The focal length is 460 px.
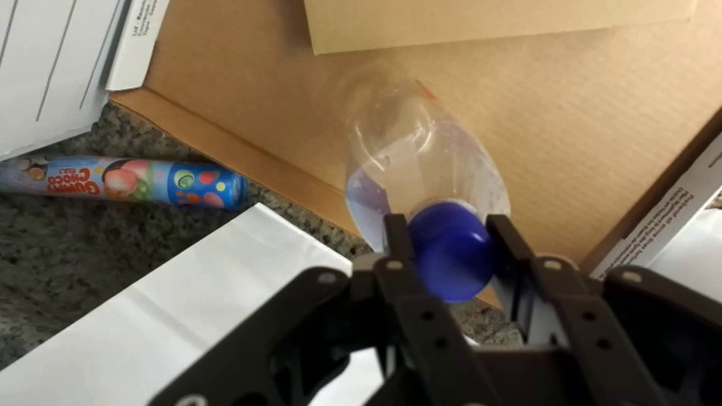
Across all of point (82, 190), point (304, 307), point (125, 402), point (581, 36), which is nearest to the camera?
point (304, 307)

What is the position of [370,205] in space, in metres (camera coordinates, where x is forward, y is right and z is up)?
(0.191, 0.004, -0.001)

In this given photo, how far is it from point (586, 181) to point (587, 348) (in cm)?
31.0

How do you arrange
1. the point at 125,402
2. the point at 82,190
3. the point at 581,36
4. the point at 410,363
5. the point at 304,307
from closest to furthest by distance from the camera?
the point at 410,363 → the point at 304,307 → the point at 125,402 → the point at 581,36 → the point at 82,190

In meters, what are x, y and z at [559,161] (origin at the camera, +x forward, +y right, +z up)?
(0.359, 0.154, 0.032)

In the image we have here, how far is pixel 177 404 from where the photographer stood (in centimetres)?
8.0

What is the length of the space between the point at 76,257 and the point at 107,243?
26 millimetres

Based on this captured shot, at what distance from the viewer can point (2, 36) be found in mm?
240

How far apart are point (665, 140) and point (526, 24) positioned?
156 millimetres

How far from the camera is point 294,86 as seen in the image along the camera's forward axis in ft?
1.140

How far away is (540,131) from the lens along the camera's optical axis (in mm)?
351

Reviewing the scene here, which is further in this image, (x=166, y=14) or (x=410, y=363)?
(x=166, y=14)

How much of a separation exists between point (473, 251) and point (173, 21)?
0.302 meters

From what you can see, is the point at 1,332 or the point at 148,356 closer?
the point at 148,356

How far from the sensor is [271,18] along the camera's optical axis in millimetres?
330

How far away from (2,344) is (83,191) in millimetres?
119

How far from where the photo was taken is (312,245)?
355 millimetres

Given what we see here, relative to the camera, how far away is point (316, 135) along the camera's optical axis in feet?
1.181

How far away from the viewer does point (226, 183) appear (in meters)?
0.356

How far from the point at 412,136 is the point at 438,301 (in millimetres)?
100

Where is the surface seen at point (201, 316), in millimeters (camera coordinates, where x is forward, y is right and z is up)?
(247, -84, -60)

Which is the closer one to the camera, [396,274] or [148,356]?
[396,274]

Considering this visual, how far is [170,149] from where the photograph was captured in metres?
0.379
